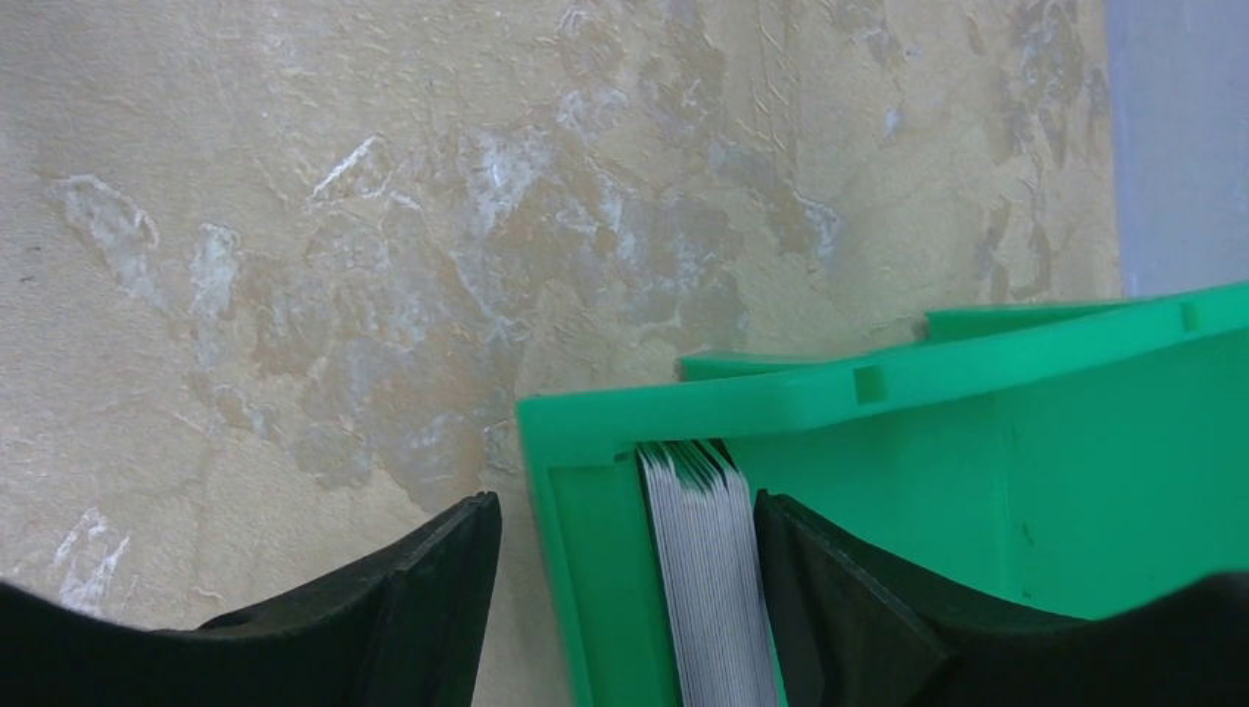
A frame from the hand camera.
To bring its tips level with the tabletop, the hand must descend 0.04m.
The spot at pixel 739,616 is 0.06m above the tabletop.
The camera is 0.17m above the tabletop.
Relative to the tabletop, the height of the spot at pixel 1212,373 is 0.07m.
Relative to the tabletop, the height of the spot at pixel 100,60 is 0.00m.
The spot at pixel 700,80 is 0.00m above the tabletop.
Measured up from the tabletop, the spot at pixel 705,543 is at 0.06m.
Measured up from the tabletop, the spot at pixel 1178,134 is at 0.02m.
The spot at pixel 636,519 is 0.05m above the tabletop.
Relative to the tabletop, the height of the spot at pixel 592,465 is 0.04m.
